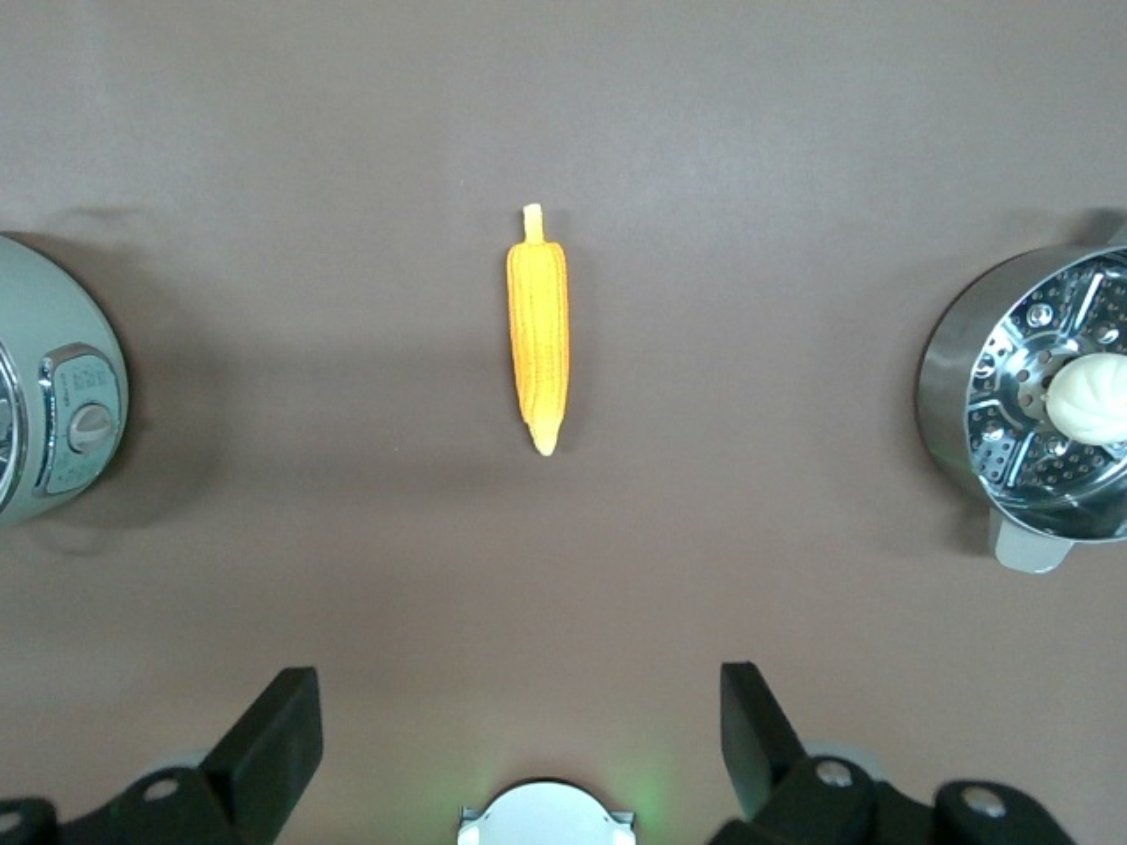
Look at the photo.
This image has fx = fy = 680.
Jaw opening for the corn? Reply in plain English. Around 4.6 cm across.
Compute the real length of the corn. Reply in plain English. Maybe 20.7 cm.
